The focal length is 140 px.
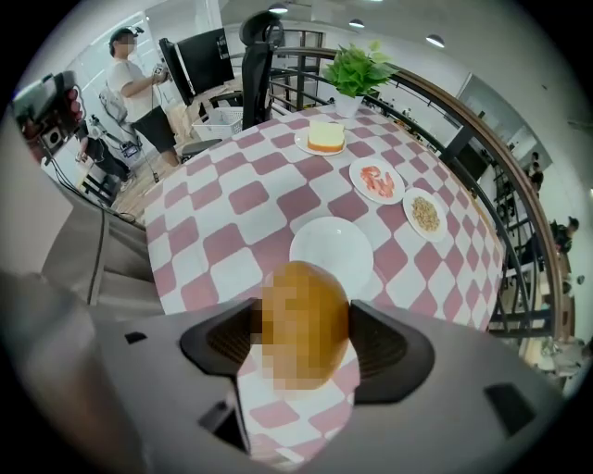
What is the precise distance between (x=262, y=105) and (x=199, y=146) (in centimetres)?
40.9

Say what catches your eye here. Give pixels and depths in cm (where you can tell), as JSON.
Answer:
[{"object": "green plant", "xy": [357, 66]}, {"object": "dark railing", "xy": [478, 123]}, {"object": "person", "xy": [139, 88]}, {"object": "white plate", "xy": [333, 242], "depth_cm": 26.1}, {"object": "table", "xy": [232, 199], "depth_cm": 29.6}, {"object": "yellow slice", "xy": [325, 137], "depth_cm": 33.4}]

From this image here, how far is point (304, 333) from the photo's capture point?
77 millimetres

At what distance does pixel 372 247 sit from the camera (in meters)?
0.26

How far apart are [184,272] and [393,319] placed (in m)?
0.34

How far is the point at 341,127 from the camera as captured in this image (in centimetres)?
35.4

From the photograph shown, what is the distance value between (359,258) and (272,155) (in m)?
0.33

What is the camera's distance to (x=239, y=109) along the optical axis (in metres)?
0.67

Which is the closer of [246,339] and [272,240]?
[246,339]

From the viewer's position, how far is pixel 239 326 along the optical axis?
0.08m

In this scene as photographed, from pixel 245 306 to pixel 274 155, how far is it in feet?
1.22

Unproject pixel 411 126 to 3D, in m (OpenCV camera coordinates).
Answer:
(0.561, -0.540, 0.485)

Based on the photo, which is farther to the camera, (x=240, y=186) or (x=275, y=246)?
(x=240, y=186)

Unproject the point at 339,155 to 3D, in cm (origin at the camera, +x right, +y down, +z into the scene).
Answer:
(10.8, -21.8, 35.1)

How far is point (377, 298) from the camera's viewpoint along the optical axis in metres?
0.23

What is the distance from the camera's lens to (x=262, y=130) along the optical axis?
0.39 metres

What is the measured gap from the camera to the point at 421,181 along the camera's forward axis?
13.09 inches

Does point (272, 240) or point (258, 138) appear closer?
point (272, 240)
